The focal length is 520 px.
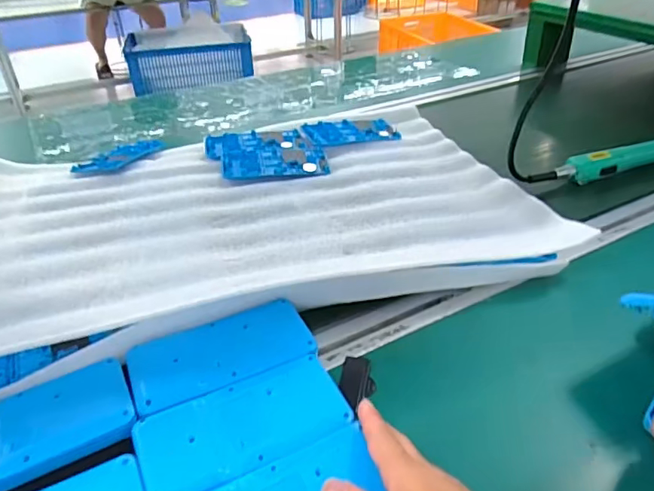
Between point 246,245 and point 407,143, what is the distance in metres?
0.320

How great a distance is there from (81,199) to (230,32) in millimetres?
2288

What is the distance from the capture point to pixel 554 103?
1090mm

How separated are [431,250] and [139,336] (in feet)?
0.872

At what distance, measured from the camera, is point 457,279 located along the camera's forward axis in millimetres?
470

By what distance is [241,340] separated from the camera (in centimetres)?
40.6

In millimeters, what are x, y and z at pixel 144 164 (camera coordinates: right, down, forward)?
(-236, -104, 666)

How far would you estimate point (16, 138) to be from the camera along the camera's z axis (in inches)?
99.40

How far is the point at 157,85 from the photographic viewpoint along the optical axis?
2577mm

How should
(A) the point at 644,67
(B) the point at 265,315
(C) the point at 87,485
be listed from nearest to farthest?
(C) the point at 87,485
(B) the point at 265,315
(A) the point at 644,67

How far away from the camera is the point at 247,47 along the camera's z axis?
240.7cm

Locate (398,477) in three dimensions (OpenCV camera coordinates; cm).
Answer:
(3.9, 12.5, 27.8)

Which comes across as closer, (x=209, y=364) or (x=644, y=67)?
(x=209, y=364)

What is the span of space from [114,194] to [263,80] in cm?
52.5

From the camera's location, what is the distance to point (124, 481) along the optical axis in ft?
1.031

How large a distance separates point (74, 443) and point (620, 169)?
26.24 inches

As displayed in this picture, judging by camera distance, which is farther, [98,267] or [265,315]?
[98,267]

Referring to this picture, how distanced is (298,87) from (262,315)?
66.0cm

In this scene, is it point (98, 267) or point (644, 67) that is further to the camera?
point (644, 67)

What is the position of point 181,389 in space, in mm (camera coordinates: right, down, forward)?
(-103, 103, 368)

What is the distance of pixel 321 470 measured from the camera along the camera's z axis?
0.318m

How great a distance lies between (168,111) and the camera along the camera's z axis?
2662mm

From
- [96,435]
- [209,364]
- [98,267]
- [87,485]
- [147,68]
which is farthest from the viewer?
[147,68]
